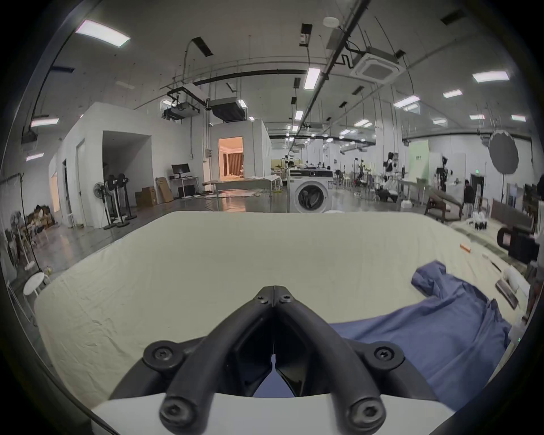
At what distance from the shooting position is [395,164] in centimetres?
381.4

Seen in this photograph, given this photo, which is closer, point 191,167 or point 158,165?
point 158,165

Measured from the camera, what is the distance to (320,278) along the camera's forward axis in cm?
39.7

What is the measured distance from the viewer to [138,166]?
4.047 metres

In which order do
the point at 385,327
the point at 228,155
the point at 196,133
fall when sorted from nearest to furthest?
the point at 385,327 < the point at 196,133 < the point at 228,155

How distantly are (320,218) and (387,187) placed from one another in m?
4.817

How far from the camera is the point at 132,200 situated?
437.1 centimetres

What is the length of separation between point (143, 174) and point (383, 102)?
1005.5cm

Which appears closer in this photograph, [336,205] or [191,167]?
[336,205]

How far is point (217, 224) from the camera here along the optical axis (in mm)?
824

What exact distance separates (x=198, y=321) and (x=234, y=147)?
25.041 ft

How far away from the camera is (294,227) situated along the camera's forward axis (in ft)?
2.538

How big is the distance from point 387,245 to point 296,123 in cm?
876.8

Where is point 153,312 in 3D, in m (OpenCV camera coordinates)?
(-0.266, 0.212, 0.253)

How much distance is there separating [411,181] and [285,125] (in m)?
7.140

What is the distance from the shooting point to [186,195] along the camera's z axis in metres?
5.392

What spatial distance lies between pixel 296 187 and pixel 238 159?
5.787 metres

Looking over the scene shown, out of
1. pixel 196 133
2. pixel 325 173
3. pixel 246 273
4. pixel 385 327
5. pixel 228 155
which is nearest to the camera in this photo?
pixel 385 327

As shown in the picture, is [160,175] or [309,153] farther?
[309,153]

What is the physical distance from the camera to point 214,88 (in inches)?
204.19

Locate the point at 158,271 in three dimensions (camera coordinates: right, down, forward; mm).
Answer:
(-351, 167, 398)

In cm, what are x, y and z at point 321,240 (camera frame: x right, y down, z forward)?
(19.8, 9.0, 63.0)

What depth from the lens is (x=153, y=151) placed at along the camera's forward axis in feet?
13.344
